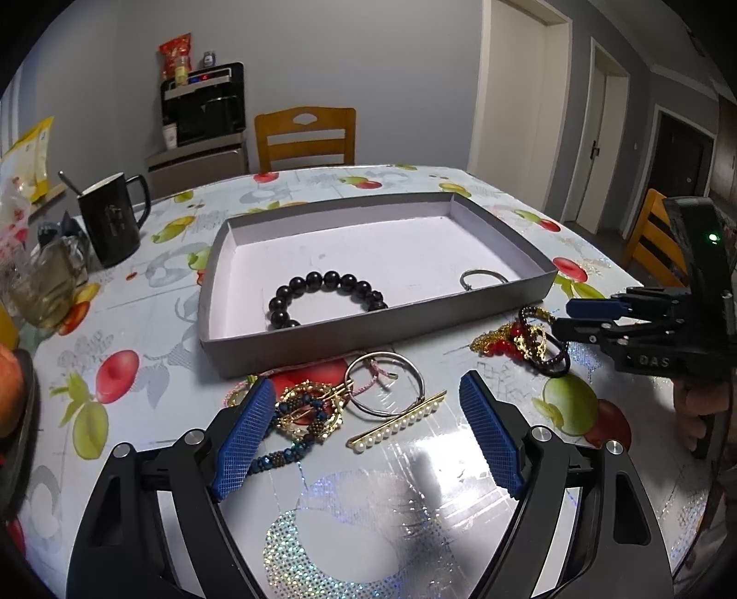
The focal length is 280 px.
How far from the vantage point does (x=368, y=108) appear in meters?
1.18

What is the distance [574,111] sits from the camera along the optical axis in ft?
4.60

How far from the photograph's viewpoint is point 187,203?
0.43 m

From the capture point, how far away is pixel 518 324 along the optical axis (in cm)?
20.0

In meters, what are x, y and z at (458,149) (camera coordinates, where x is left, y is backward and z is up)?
(-0.532, -1.459, 0.926)

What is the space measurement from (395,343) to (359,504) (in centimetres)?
11.3

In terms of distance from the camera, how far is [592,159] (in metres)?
2.09

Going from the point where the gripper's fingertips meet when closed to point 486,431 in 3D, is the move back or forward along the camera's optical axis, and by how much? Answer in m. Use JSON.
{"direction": "back", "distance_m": 0.044}

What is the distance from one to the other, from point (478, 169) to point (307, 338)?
1875 mm

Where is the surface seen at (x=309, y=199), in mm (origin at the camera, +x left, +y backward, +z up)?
(94, -414, 163)

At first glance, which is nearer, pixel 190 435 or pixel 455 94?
pixel 190 435

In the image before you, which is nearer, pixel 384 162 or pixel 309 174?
pixel 309 174

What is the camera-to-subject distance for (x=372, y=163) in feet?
4.53

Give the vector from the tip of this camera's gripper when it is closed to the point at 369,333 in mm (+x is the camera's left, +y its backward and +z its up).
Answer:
(0, -49, 17)

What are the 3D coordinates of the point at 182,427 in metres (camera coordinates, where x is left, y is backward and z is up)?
(0.116, -0.136, -0.076)

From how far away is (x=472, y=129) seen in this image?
139.3 cm

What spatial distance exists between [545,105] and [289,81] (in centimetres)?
188.0

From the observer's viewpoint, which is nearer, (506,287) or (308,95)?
(506,287)

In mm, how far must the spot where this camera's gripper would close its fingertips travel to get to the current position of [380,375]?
49

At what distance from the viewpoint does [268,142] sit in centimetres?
101.0

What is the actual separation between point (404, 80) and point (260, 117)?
2.523 ft

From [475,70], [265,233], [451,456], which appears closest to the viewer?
[451,456]

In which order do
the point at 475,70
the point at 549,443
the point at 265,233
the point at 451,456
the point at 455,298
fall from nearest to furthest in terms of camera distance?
the point at 549,443
the point at 451,456
the point at 455,298
the point at 265,233
the point at 475,70

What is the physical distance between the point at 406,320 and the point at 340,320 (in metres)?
0.04

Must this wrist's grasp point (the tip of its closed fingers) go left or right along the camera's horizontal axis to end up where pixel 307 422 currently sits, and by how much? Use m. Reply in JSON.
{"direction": "left", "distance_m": 0.034}

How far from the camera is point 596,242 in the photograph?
2.26m

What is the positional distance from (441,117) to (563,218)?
1695 mm
